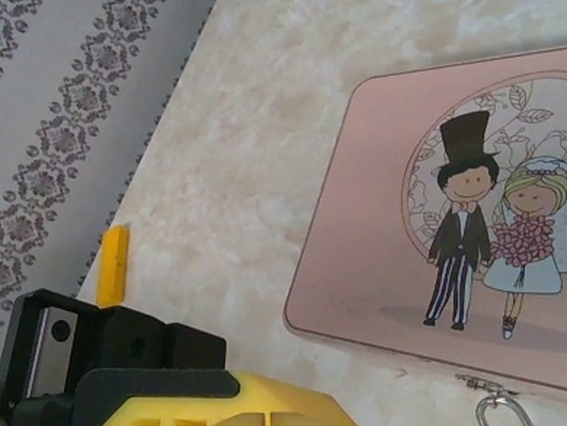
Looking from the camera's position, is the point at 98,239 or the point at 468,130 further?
the point at 98,239

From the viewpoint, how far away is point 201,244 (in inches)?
22.06

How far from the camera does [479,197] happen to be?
300 mm

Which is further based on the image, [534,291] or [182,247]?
[182,247]

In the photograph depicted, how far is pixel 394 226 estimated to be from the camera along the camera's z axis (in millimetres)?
324

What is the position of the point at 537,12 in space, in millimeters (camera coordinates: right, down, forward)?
(187, -148, 431)

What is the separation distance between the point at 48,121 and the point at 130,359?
587mm

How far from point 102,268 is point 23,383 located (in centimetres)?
49.5

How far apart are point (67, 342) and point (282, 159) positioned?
39.6 cm

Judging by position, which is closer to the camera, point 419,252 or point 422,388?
point 419,252

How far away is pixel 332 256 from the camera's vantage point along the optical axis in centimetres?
34.2

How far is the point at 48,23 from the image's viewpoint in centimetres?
66.5

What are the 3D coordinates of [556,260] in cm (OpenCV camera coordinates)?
(12.4, 2.2, 26.3)

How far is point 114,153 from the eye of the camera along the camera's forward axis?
745 millimetres

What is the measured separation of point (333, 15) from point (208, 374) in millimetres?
519

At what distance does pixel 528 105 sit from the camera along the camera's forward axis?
0.304 metres

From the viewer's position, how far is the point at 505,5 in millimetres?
453

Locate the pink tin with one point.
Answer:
(378, 236)
